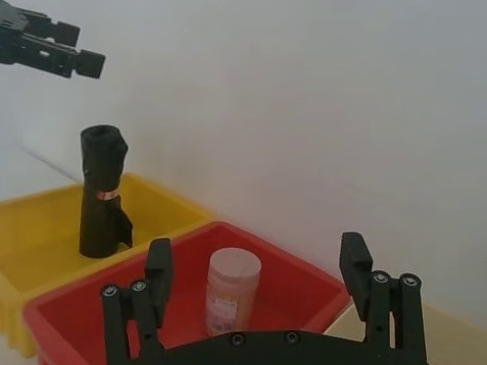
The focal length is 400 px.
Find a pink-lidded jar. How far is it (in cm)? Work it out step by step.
Pixel: (233, 277)
Endpoints: (208, 290), (254, 294)
Size in pixels = √((254 - 208)² + (294 - 290)²) = 46 px
Actual size ≈ 4.4 cm
Distance from the camera = focal length × actual size / size in pixels = 400 × 4.4 / 46 = 38.3 cm
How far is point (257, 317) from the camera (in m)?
0.426
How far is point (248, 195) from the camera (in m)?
0.491
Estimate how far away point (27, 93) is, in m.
0.740
